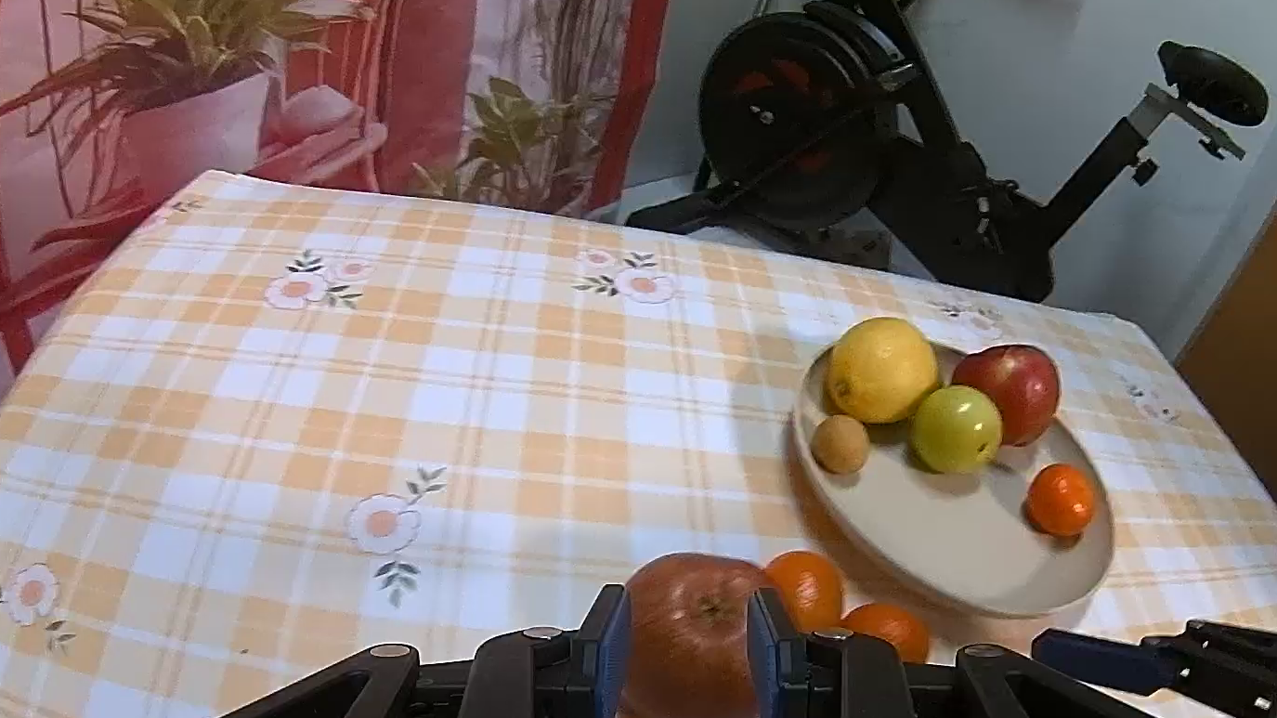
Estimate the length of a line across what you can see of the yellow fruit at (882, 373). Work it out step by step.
Real size ≈ 5.2 cm
Edge pixels: (843, 334), (915, 406)
Apparent size = √((915 − 843)² + (406 − 334)²) = 102 px
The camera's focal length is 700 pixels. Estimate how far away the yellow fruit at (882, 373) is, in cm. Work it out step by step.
Depth = focal length × real size / apparent size = 700 × 5.2 / 102 = 35.7 cm
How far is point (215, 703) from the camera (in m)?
0.190
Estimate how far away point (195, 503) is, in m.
0.240
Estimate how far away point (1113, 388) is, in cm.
48.9
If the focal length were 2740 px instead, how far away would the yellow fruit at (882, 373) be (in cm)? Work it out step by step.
Depth = focal length × real size / apparent size = 2740 × 5.2 / 102 = 139.7 cm
